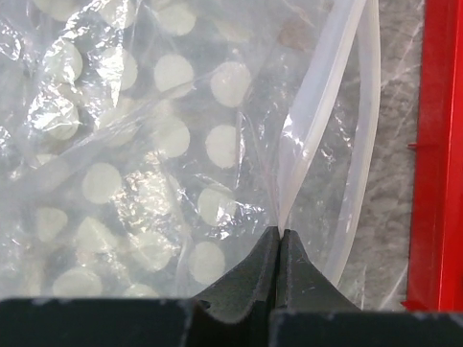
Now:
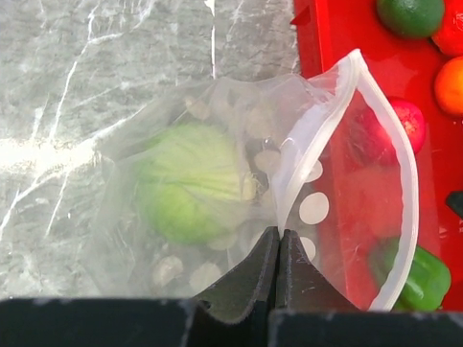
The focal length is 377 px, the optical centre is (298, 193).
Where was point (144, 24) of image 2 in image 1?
out of view
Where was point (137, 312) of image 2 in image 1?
on the gripper
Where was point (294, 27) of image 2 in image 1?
out of view
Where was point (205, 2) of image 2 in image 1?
out of view
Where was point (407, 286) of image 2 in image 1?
out of view
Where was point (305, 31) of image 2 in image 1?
out of view
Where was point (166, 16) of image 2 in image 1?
out of view
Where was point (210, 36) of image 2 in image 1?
out of view
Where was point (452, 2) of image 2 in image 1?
out of view
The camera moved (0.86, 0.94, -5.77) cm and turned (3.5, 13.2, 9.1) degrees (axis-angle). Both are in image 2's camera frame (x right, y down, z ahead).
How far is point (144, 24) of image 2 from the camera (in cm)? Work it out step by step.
In image 1: out of view, so can't triangulate
Depth ≈ 34.6 cm
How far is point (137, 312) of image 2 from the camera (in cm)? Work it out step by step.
In image 1: it moves with the camera, so can't triangulate
Depth ≈ 3.3 cm
